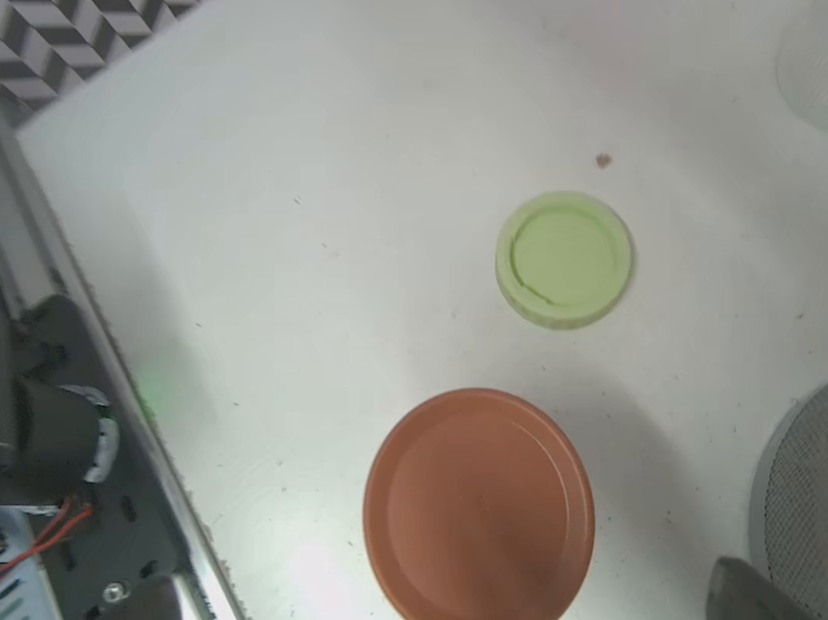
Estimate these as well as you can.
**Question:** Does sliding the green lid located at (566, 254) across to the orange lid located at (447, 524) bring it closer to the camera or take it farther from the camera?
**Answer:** closer

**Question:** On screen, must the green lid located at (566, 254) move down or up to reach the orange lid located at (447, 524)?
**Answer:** down

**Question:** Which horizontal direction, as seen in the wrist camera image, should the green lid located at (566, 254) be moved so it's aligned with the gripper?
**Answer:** left

